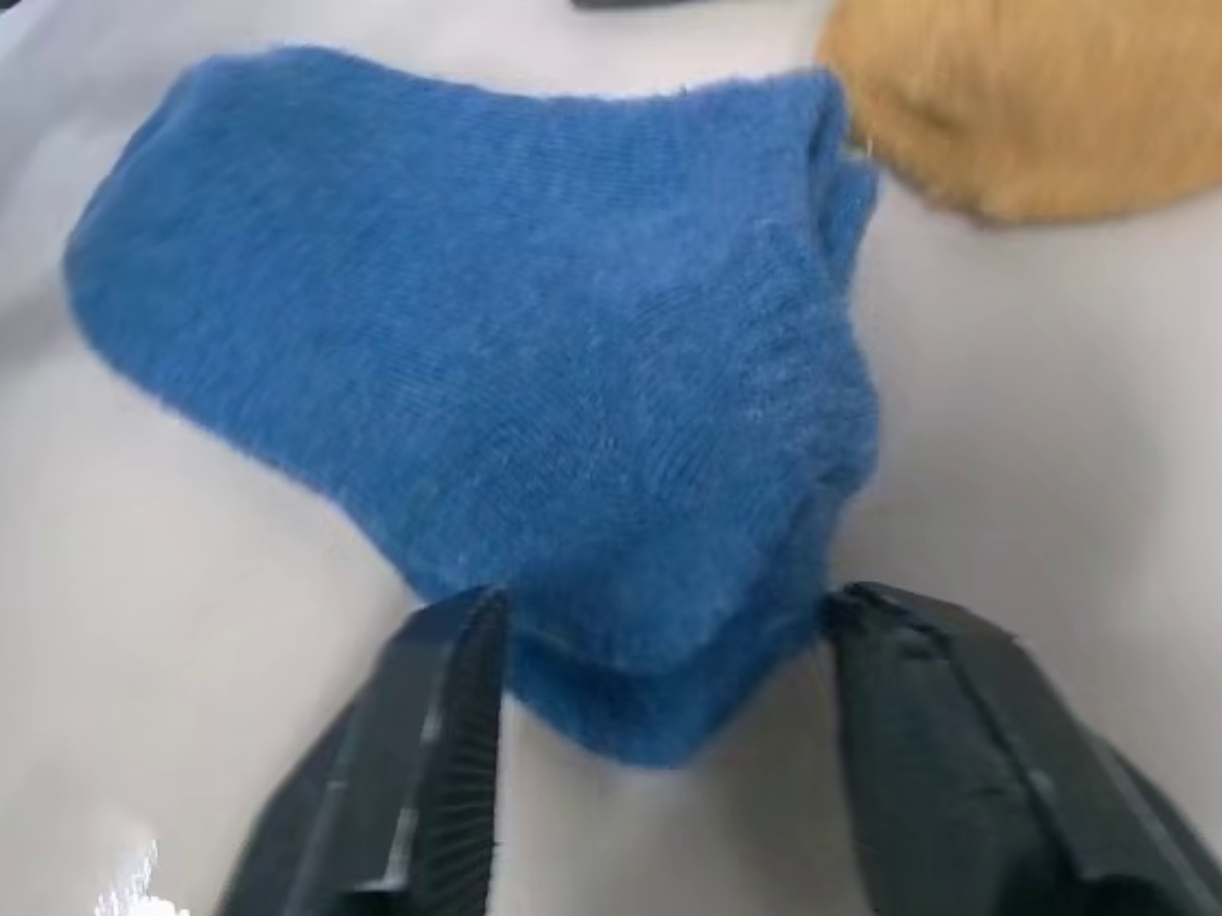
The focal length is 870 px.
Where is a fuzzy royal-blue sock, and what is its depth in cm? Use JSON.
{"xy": [532, 370], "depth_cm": 11.6}
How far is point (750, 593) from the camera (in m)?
0.099
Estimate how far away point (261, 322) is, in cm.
14.0
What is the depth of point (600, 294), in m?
0.118
